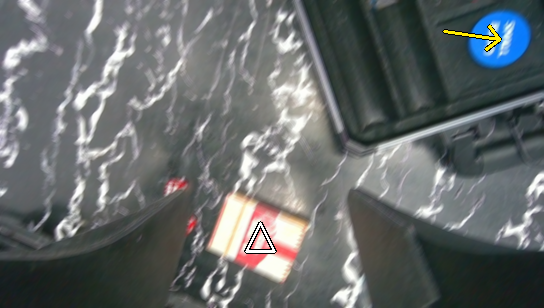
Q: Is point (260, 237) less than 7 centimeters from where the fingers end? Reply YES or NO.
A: NO
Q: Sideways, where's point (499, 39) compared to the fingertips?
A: right: 21.0 centimeters
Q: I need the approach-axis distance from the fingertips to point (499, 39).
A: 15.8 centimeters
